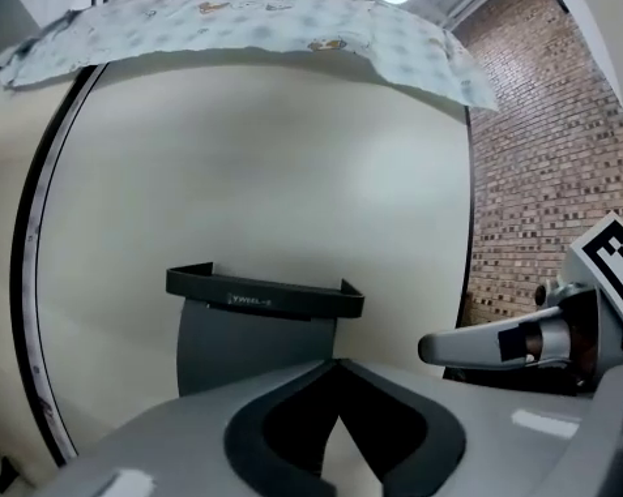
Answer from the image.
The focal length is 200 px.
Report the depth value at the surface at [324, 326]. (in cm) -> Approximately 15.4 cm.
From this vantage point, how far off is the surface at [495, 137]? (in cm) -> 146.8 cm or so.
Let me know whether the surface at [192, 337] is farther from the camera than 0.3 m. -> No.
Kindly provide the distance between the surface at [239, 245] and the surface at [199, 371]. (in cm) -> Roughly 16.0 cm.
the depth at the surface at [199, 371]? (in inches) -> About 5.3 in from the camera.
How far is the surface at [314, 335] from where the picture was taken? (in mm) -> Its depth is about 151 mm.
